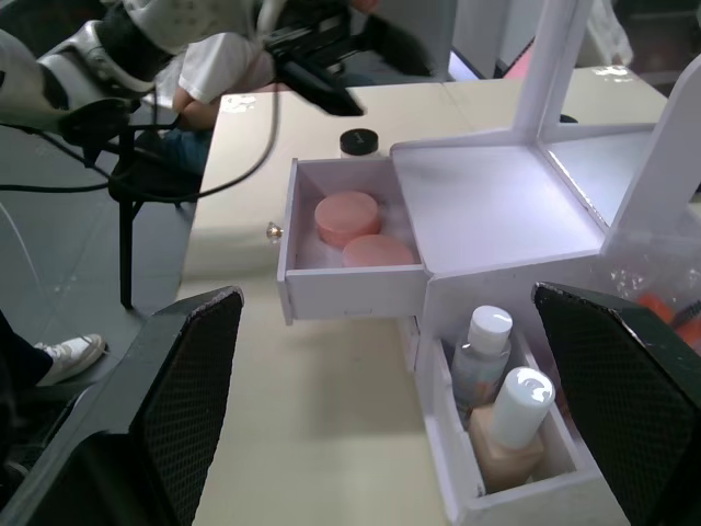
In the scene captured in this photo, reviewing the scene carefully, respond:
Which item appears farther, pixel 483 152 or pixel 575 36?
pixel 483 152

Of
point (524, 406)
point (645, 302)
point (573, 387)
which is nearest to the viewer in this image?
point (573, 387)

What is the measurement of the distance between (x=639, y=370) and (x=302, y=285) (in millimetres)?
228

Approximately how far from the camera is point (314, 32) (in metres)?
0.304

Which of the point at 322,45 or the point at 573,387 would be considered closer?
the point at 573,387

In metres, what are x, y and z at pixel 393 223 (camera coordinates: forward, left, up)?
(0.364, -0.036, 0.030)

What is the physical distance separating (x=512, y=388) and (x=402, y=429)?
12.8 cm

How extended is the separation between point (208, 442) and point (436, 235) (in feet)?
0.773

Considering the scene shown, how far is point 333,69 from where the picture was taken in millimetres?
311

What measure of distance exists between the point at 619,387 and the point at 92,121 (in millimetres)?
422

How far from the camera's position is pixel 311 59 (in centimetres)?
30.6

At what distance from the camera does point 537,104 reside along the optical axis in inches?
13.94

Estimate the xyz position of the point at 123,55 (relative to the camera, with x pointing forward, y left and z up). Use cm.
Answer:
(34.3, 18.4, 16.4)

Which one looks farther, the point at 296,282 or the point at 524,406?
the point at 296,282

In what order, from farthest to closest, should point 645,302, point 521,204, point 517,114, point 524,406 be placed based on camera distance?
point 517,114, point 521,204, point 645,302, point 524,406

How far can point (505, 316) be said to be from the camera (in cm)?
24.8

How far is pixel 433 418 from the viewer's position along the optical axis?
30.5cm

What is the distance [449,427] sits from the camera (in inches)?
10.48

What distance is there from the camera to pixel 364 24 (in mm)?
315

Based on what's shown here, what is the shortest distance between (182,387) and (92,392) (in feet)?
0.042

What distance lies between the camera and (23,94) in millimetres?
320

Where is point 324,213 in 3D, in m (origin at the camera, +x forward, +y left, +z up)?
(0.359, 0.022, 0.038)

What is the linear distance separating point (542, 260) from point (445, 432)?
12.6 centimetres
